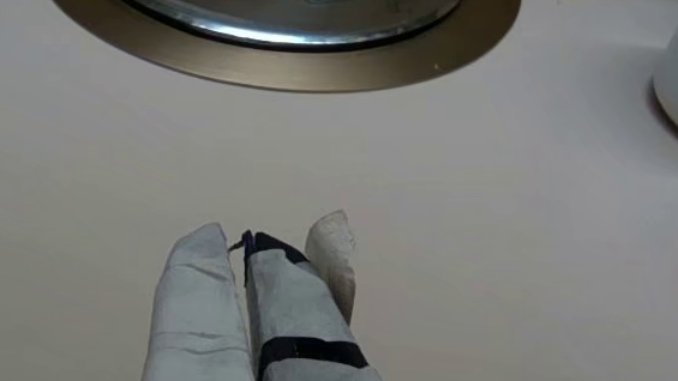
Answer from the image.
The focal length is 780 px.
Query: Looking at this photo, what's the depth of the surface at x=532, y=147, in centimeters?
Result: about 40.9 centimeters
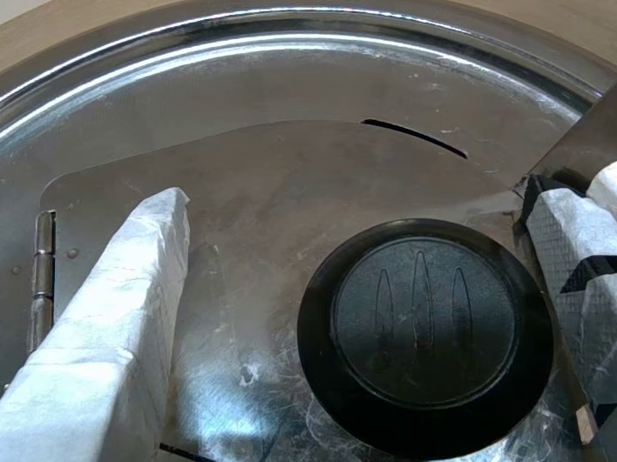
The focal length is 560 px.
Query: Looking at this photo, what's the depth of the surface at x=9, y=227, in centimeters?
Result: about 13.4 centimeters
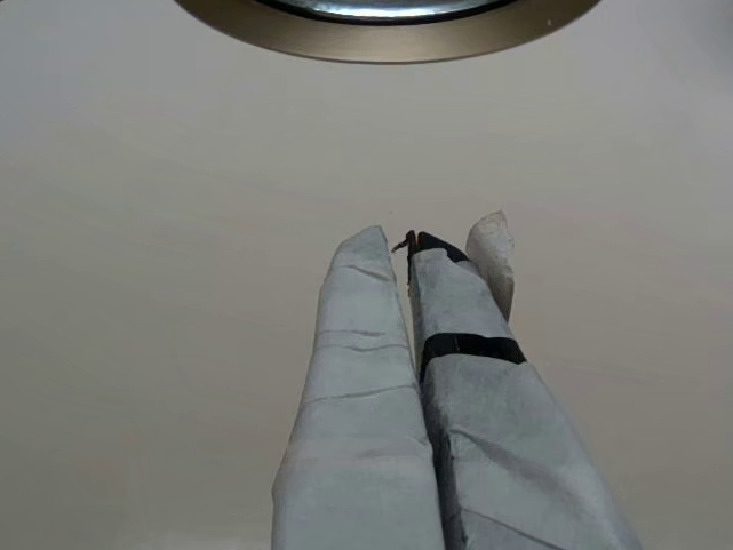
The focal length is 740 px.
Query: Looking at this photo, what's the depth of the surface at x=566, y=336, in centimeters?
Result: about 28.7 centimeters
